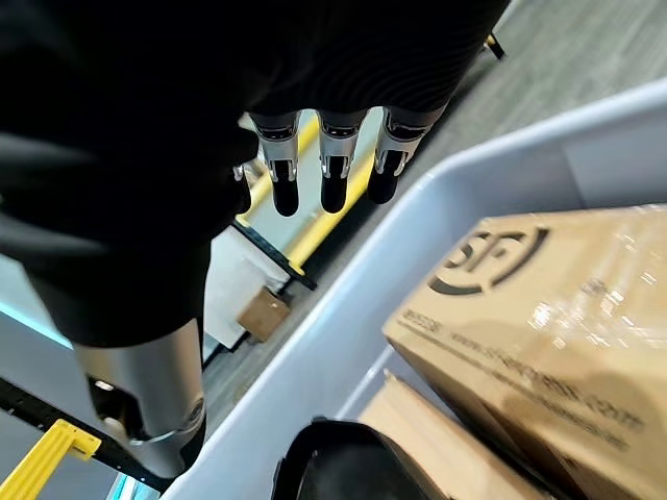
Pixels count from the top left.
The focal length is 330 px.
Which object, the point at x=489, y=375 or the point at x=477, y=259, has more distance to the camera?
Answer: point at x=477, y=259
How far apart are the point at x=305, y=342 and the point at x=489, y=375 in real space, point to point, in cm?
Answer: 19.9
At what distance from the camera does the point at x=658, y=405 appear, in cm?
Answer: 10.8
Tell me the distance between the camera and the point at x=305, y=342. Give it in cm.
Answer: 33.7
Range to the point at x=647, y=104, in cm?
Answer: 16.1
Where along the depth axis is the point at x=608, y=373, counting from the camera, in cm?
Answer: 12.6
What distance separates the point at x=340, y=281 from the camera, in cm?
Answer: 34.3
